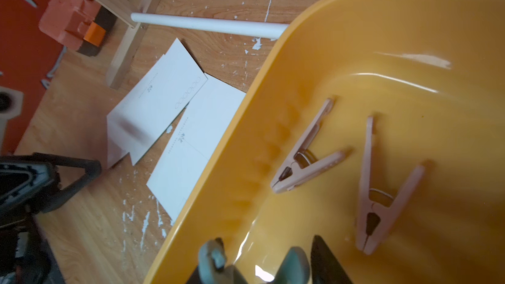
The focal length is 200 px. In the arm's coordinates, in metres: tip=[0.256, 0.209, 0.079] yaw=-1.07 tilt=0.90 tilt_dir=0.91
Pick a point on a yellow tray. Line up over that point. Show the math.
Yellow tray: pixel (444, 58)
Where the gripper would land: (309, 234)
Offset right in the picture ≈ 0.093 m
Offset up in the picture ≈ 0.094 m
Picture right, in the arm's axes = (cos(yaw), sin(yaw)) = (cos(-1.07), sin(-1.07)) = (0.480, -0.877)
Picture up, in the arm's axes = (-sin(yaw), cos(yaw)) = (0.877, 0.480)
Move = offset right × picture right + offset up × picture up = 0.093 × (0.480, -0.877) + 0.094 × (0.877, 0.480) = (0.127, -0.036) m
Target = tip + move = (0.256, 0.209) + (0.127, -0.036) = (0.383, 0.173) m
Length of the move = √(0.127² + (-0.036)²) = 0.132 m
Lined up to begin with (within 0.02 m)? 0.132 ≥ 0.02, so no
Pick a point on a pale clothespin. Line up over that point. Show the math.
Pale clothespin: pixel (375, 216)
Where the gripper would land: (309, 234)
Offset right in the picture ≈ 0.046 m
Offset up in the picture ≈ 0.013 m
Picture right, in the arm's axes = (cos(yaw), sin(yaw)) = (cos(-1.07), sin(-1.07)) = (0.480, -0.877)
Picture up, in the arm's axes = (-sin(yaw), cos(yaw)) = (0.877, 0.480)
Move = offset right × picture right + offset up × picture up = 0.046 × (0.480, -0.877) + 0.013 × (0.877, 0.480) = (0.033, -0.034) m
Target = tip + move = (0.256, 0.209) + (0.033, -0.034) = (0.289, 0.175) m
Length of the move = √(0.033² + (-0.034)²) = 0.047 m
Lined up to begin with (within 0.02 m)? 0.047 ≥ 0.02, so no
